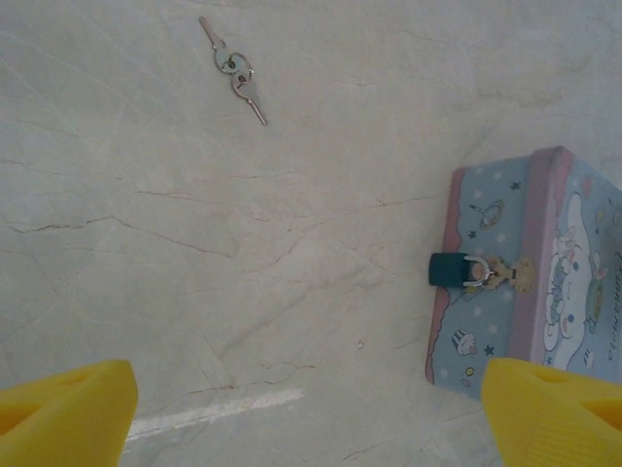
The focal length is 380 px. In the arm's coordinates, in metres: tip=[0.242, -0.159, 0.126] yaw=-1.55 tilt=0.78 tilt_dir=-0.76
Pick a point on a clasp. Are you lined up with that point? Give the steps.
Clasp: at (489, 273)
Where the gripper would land if lowered vertically: (176, 321)
Offset right in the picture ~ 0.186 m
Offset up in the picture ~ 0.020 m
Picture right, in the arm's axes = (cos(yaw), sin(yaw)) = (cos(-1.55), sin(-1.55)) = (0.021, -1.000)
Picture up, in the arm's axes = (-sin(yaw), cos(yaw)) = (1.000, 0.021)
Move = offset right * picture right + offset up * picture up = 0.186 * (0.021, -1.000) + 0.020 * (1.000, 0.021) = (0.024, -0.186) m
Target = tip + move = (0.242, -0.159) + (0.024, -0.186) = (0.266, -0.345) m
Length of the move = sqrt(0.024**2 + (-0.186)**2) = 0.188 m
Lined up (within 0.02 m)? 0.188 >= 0.02, so no
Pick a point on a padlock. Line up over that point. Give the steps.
Padlock: at (448, 269)
Where the gripper would land if lowered vertically: (176, 321)
Offset right in the picture ~ 0.183 m
Offset up in the picture ~ 0.023 m
Picture right, in the arm's axes = (cos(yaw), sin(yaw)) = (cos(-1.55), sin(-1.55)) = (0.021, -1.000)
Picture up, in the arm's axes = (-sin(yaw), cos(yaw)) = (1.000, 0.021)
Move = offset right * picture right + offset up * picture up = 0.183 * (0.021, -1.000) + 0.023 * (1.000, 0.021) = (0.027, -0.183) m
Target = tip + move = (0.242, -0.159) + (0.027, -0.183) = (0.269, -0.342) m
Length of the move = sqrt(0.027**2 + (-0.183)**2) = 0.185 m
Lined up to begin with (within 0.02 m)? 0.185 >= 0.02, so no
